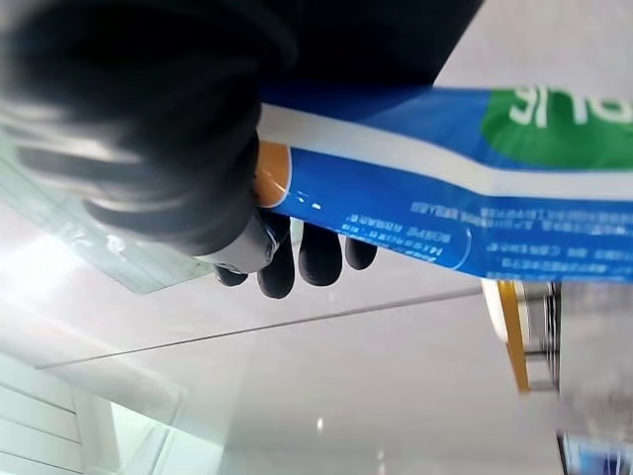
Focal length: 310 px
Between the spot at 532,264 and the spot at 305,255, how much farther out is the latter in meters? Round it.
0.03 m
Distance from the spot at 509,172 to the spot at 590,229 in meters? Round it.
0.02 m
How long would a straight line from the spot at 580,165 to the spot at 532,264 be in meters? Round it.
0.03 m
How far off is the spot at 58,166 from whoever took this picture in meters? Round it.
0.06 m
